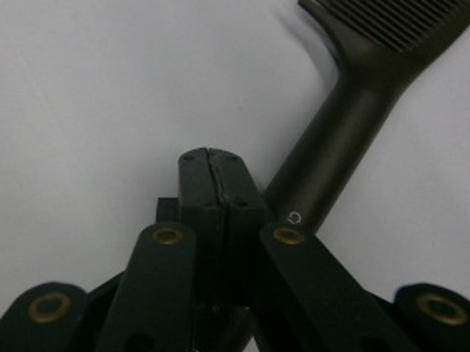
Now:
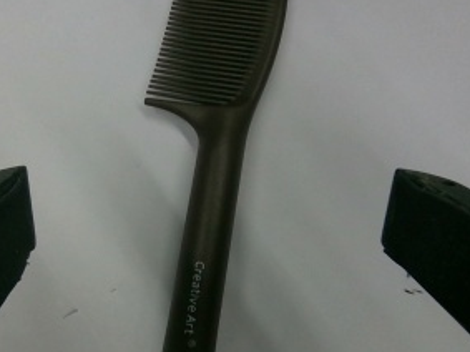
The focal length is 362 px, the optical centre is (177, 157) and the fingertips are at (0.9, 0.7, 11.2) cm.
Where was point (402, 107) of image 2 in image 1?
out of view
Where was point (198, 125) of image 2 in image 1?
[347, 58]
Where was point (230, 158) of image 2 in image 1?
[371, 113]
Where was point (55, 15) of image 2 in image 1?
out of view
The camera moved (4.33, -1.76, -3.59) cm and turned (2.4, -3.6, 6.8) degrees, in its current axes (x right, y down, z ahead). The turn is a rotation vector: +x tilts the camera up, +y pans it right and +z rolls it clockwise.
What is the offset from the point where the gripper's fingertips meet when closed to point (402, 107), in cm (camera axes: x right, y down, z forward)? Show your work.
In image 1: out of view, so can't triangulate
Depth ≈ 16.0 cm
Right of the camera ≈ 10.1 cm
Down from the camera ≈ -2.2 cm
Offset = (right, down, depth) - fingertips = (10.1, -2.2, 16.0) - (0.9, 0.7, 11.2) = (9.2, -2.9, 4.8) cm
Between the fingers? no
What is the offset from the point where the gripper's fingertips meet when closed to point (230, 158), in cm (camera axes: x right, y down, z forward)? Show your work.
In image 1: (371, 113)
Lens distortion: small
Corrected for the turn = (371, 113) rotated by (-2.4, 3.6, -6.8) degrees = (394, 102)
Disparity in x = 394 - 230 = 164 px
Pixels from centre = 394 - 177 = 217 px
Depth = (focal length × move right - pixels from centre × move ahead) / disparity = (362 × 4.33 - 217 × (-3.59)) / 164 = (1567.46 - (-779.03)) / 164 = 2346.49 / 164 = 14.3 cm
Right of the camera = (x - centre x) × depth / focal length = (230 - 177) × 14.3 / 362 = 2.1 cm
Down from the camera = (y - centre y) × depth / focal length = (158 - 157) × 14.3 / 362 = 0.0 cm
Offset = (right, down, depth) - fingertips = (2.1, 0.0, 14.3) - (0.9, 0.7, 11.2) = (1.2, -0.7, 3.1) cm
Between the fingers? no
